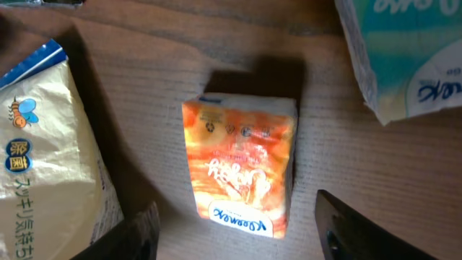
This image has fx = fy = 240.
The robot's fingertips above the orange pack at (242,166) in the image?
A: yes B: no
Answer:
B: no
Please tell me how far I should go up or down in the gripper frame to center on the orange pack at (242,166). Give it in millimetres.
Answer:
up by 9mm
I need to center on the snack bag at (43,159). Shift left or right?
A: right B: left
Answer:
B: left
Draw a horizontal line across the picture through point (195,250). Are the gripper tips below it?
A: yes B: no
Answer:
B: no
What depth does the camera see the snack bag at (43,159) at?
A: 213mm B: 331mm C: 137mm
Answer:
C: 137mm
